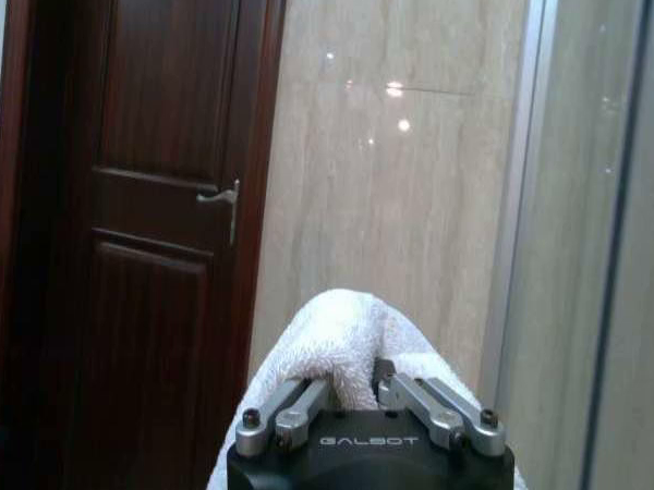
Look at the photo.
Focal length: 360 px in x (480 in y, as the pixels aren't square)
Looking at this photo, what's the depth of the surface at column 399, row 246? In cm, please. About 76.1cm.
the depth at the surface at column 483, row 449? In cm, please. Roughly 11.9cm from the viewpoint.
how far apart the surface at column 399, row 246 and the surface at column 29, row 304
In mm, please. Estimated: 1111mm.
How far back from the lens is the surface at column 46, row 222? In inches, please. The depth is 44.0in.
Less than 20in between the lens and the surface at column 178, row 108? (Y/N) N
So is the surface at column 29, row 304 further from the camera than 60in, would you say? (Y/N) N
